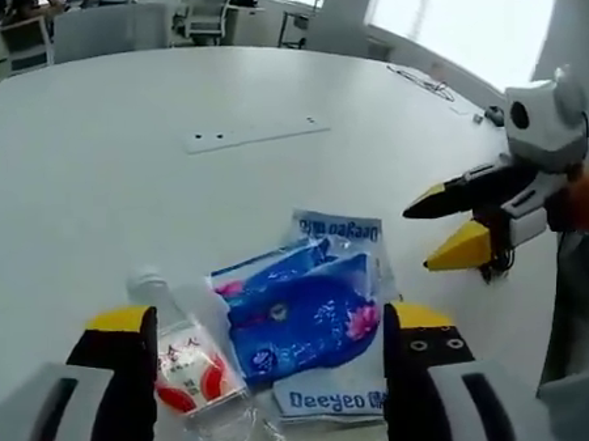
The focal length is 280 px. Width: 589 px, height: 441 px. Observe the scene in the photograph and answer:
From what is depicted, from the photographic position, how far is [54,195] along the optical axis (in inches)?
9.03

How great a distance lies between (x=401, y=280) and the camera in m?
0.288

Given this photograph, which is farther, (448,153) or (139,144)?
(448,153)

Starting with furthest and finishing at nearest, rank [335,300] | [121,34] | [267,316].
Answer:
1. [121,34]
2. [335,300]
3. [267,316]

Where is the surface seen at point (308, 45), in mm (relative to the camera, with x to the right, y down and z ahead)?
(98, -1003, 1359)

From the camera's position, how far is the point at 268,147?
1.324ft

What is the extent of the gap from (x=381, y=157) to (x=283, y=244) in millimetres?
289

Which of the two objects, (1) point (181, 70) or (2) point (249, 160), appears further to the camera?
(1) point (181, 70)

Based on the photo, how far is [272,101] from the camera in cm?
53.0

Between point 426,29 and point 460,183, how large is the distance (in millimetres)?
2555

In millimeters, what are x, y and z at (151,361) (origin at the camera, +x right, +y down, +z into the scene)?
(-48, 51, 78)

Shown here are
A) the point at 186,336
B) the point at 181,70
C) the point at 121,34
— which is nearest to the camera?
the point at 186,336

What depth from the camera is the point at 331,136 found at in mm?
481

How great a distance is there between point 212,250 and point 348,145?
32.2 cm

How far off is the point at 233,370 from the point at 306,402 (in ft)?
0.202

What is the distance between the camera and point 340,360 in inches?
8.01

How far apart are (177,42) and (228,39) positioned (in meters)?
0.620

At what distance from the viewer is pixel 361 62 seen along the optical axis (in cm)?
116.5

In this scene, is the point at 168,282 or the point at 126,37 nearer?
the point at 168,282

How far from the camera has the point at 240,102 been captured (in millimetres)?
490

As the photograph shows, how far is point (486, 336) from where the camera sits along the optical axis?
254 mm

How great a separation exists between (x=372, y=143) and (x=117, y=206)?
1.470 feet

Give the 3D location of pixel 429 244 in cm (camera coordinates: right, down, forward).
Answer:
(18.5, 3.6, 34.4)
